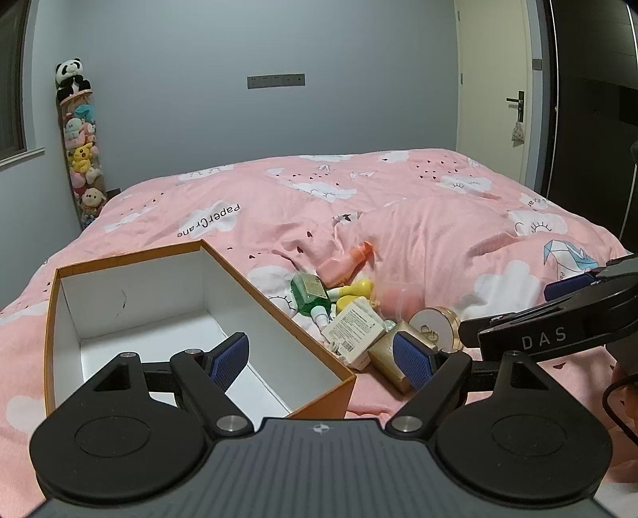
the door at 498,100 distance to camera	1.74 meters.
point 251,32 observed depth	1.56 meters.
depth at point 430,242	0.41 meters.
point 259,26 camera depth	1.55 meters.
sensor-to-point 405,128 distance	2.21 meters.
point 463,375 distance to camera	0.08 meters.
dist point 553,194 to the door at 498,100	0.84 meters.
